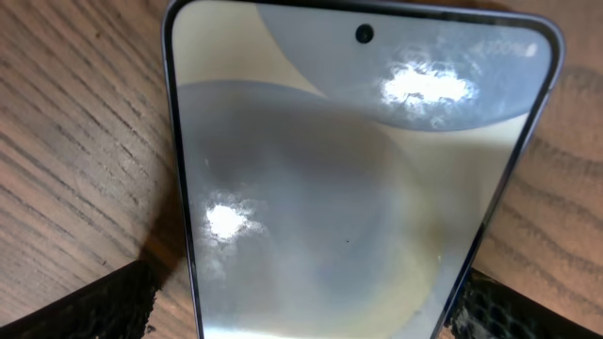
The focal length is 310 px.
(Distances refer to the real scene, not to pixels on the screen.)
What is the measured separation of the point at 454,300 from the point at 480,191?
0.122 feet

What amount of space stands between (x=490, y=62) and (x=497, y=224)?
48 mm

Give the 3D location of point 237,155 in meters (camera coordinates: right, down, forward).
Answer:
(-0.016, -0.004, 0.076)

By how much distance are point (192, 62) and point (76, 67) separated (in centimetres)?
2.7

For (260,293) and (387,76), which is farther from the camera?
(260,293)

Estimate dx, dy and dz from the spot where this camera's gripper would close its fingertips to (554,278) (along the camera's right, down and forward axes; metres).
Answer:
(0.081, 0.001, 0.001)

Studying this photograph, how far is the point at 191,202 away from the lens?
0.084 metres

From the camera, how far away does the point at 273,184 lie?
7.9 cm

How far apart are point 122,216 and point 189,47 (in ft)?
0.175

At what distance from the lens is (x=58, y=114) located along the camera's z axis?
7.4 cm

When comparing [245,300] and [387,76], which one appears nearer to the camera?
[387,76]

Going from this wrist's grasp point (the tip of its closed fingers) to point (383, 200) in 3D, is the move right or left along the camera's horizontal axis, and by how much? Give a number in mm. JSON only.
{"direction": "right", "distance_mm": 22}

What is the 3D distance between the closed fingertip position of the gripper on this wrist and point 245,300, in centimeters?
1.9

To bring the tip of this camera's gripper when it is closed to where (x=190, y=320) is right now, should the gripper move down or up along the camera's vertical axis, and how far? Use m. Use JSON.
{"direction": "down", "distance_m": 0.020}

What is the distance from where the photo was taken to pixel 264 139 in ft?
0.241

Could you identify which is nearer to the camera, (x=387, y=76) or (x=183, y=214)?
(x=387, y=76)

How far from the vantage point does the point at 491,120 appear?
70 millimetres

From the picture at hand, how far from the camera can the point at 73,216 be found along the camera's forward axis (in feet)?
0.289

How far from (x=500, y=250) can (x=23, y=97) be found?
5.29 inches

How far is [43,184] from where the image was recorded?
83 mm

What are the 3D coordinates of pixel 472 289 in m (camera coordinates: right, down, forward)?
(0.047, 0.033, 0.083)

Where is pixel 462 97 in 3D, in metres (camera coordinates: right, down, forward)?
(0.036, -0.016, 0.068)

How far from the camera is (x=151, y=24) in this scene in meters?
0.065

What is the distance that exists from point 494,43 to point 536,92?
0.017 meters

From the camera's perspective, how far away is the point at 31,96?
0.237 feet
